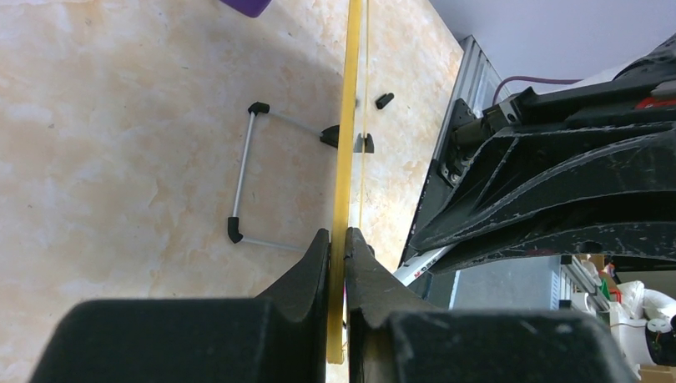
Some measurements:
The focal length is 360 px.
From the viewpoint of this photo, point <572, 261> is 86.6 cm away.
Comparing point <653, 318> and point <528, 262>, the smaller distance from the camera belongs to point <528, 262>.
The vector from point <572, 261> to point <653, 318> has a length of 33.2 cm.
